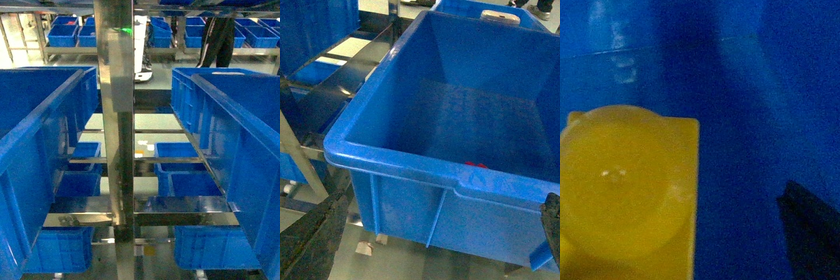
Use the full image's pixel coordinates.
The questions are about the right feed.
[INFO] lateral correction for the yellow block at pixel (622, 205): Left 1.5 centimetres
